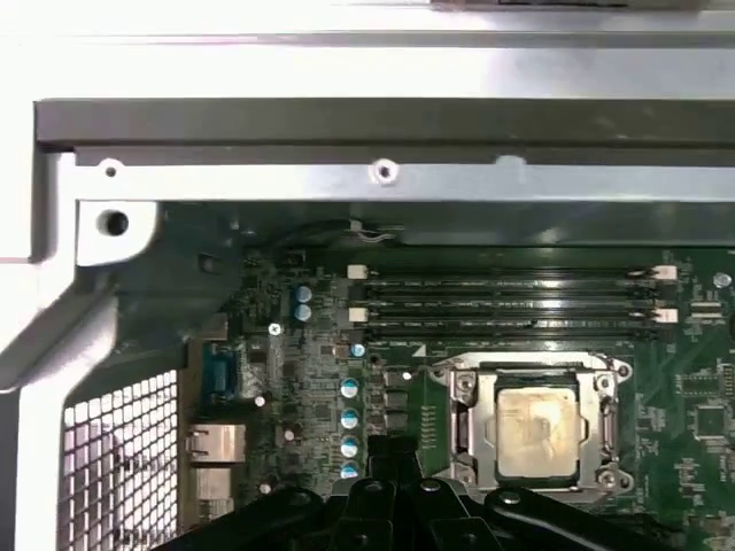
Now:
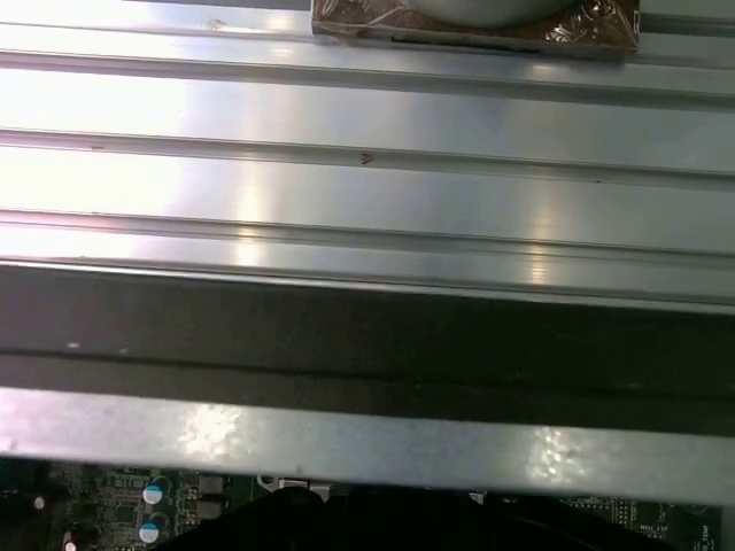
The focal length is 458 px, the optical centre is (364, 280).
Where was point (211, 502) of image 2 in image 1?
[395, 394]
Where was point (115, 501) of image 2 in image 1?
[312, 400]
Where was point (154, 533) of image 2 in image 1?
[353, 420]
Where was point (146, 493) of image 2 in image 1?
[343, 388]
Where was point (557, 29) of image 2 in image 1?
out of view
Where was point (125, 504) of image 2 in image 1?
[321, 403]
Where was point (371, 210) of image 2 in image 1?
hidden
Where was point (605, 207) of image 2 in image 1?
hidden
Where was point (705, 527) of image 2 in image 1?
out of view
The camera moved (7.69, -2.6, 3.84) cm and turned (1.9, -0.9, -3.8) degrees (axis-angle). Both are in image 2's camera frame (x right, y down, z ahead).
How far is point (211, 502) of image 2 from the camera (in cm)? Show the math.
Match in image 1: (395, 394)
Lens distortion: small
Without the rotation = (395, 394) rotated by (-1.9, 0.9, 3.8) degrees = (394, 412)
Disparity in x = 394 - 211 = 183 px
Pixels from centre = 394 - 364 = 30 px
Depth = (focal length * move right - pixels from centre * move ahead) / disparity = (458 * 7.69 - 30 * 3.84) / 183 = (3522.02 - 115.2) / 183 = 3406.82 / 183 = 18.6 cm
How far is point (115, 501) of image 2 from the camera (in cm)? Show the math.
Match in image 1: (312, 400)
Lens distortion: small
Without the rotation = (312, 400) rotated by (-1.9, 0.9, 3.8) degrees = (310, 413)
Disparity in x = 310 - 115 = 195 px
Pixels from centre = 310 - 364 = -54 px
Depth = (focal length * move right - pixels from centre * move ahead) / disparity = (458 * 7.69 - (-54) * 3.84) / 195 = (3522.02 - (-207.36)) / 195 = 3729.38 / 195 = 19.1 cm
